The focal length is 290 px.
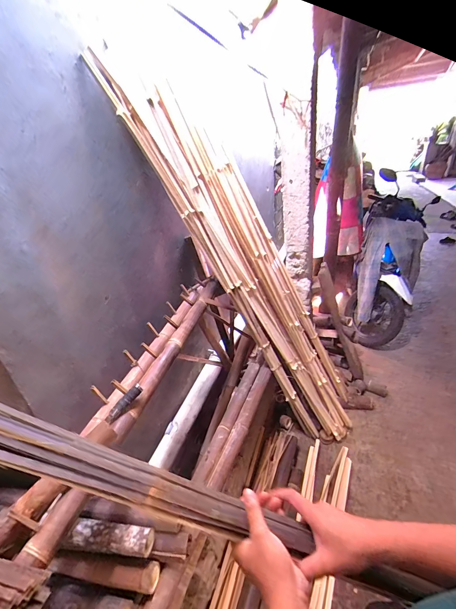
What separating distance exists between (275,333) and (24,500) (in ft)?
3.66

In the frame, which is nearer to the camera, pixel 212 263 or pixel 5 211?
pixel 5 211

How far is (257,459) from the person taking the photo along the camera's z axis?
1.52 meters

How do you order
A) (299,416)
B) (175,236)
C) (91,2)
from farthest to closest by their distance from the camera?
(299,416), (175,236), (91,2)

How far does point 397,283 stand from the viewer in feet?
6.85

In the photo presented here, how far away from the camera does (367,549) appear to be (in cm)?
38.8

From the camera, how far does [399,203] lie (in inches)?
87.69

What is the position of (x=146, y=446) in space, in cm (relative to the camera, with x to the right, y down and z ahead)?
(-40.4, 70.4, 144.3)

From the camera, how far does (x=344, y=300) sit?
267.4 centimetres

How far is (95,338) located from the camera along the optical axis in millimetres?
1090

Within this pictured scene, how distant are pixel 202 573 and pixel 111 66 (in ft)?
6.16

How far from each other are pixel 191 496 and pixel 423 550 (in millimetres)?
311

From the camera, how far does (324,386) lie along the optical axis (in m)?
1.60

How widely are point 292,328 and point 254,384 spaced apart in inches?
13.80

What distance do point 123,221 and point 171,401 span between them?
1.01 m

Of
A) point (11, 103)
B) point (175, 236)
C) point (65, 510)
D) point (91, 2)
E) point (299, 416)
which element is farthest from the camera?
point (299, 416)

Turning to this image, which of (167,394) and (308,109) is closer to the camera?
(308,109)

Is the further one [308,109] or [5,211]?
[308,109]

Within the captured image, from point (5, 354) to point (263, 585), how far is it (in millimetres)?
825

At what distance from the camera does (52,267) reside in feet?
2.93

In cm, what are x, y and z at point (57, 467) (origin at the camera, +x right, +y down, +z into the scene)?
(-25.0, 23.9, 42.6)

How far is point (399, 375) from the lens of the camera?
2.00 metres

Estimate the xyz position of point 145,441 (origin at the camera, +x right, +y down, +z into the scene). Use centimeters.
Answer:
(-41.3, 68.2, 144.8)
